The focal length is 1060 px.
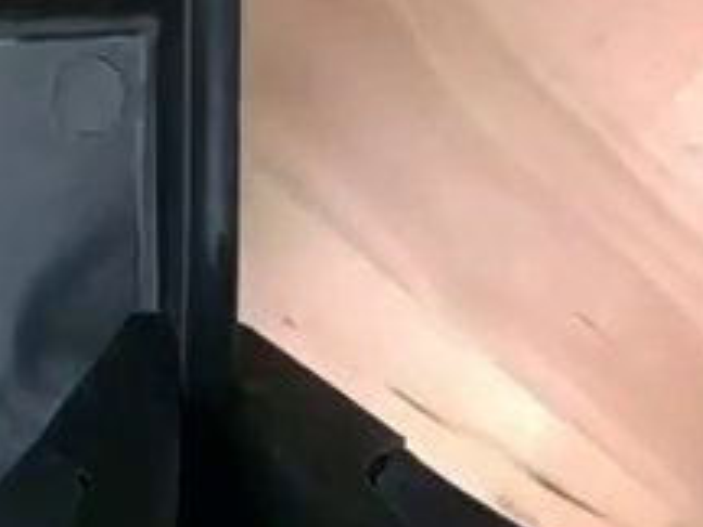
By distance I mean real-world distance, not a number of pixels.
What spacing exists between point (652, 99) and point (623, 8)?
0.017 meters

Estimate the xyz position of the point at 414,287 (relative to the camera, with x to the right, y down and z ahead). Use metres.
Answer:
(0.011, 0.004, 0.211)

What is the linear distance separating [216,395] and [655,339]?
5.58 inches

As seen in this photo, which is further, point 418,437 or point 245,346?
point 418,437

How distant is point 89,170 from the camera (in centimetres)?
16.1

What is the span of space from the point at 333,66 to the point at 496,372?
0.222 feet

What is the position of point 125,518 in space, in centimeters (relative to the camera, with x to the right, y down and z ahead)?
(-1.4, 1.5, 6.4)

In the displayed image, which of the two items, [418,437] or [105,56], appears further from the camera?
[418,437]

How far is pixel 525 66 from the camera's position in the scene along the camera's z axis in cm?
19.5

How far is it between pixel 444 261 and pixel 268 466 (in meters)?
0.136

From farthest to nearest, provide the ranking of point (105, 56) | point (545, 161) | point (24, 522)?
point (545, 161)
point (105, 56)
point (24, 522)

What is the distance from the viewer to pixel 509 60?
19.5cm

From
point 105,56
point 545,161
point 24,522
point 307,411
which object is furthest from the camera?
point 545,161

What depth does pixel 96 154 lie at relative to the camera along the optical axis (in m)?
0.160

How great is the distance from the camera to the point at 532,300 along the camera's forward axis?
0.694 feet

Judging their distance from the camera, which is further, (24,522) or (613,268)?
(613,268)

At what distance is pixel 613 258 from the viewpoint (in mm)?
208

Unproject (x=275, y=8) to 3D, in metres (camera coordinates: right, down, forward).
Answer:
(-0.014, -0.046, 0.191)

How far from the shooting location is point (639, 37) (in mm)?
193

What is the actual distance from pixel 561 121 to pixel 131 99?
0.080 meters

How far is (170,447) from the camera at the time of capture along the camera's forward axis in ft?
0.245

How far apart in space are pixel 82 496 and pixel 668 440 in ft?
0.569

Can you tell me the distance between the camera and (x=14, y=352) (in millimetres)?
167
